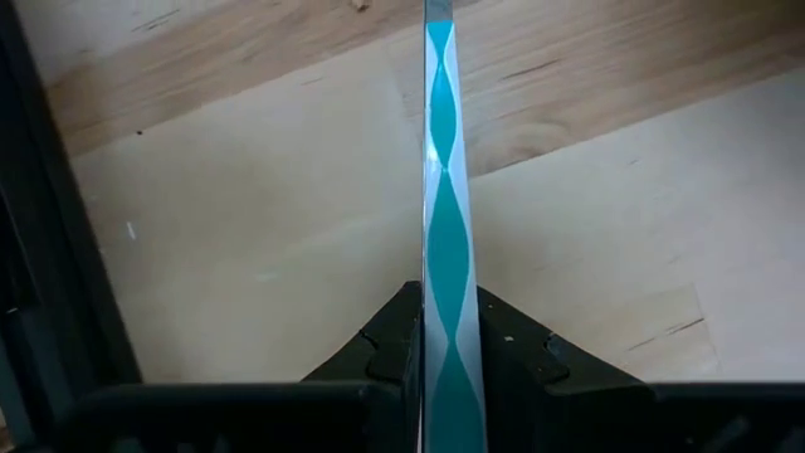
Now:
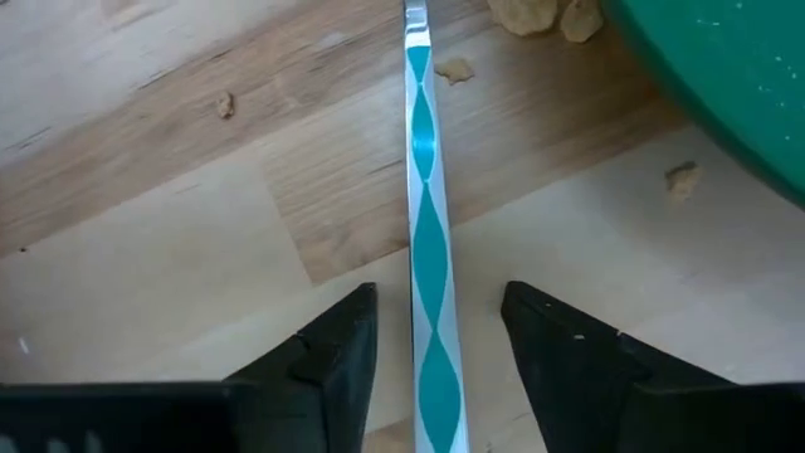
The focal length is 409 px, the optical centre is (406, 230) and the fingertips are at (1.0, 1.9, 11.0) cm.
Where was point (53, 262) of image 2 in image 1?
[166, 148]
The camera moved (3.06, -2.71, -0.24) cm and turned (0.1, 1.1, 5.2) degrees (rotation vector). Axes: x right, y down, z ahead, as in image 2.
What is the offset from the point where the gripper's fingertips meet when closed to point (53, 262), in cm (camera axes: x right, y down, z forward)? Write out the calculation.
In image 1: (166, 148)
Lens distortion: small
Corrected for the turn = (166, 148) rotated by (-0.1, -1.1, -5.2) degrees = (149, 170)
Parallax in x = 149 - 53 = 96 px
Pixels from centre = 149 - 406 = -257 px
Depth = (focal length * move right - pixels from centre * move ahead) / parallax = (409 * 3.06 - (-257) * (-0.24)) / 96 = (1251.54 - 61.68) / 96 = 1189.86 / 96 = 12.4 cm
Right of the camera ~ -10.9 cm
Down from the camera ~ 1.0 cm
From the fingertips = (right, down, depth) - fingertips = (-10.9, 1.0, 12.4) - (1.0, 1.9, 11.0) = (-11.9, -0.9, 1.4) cm
Is that point where the fingertips would close? no
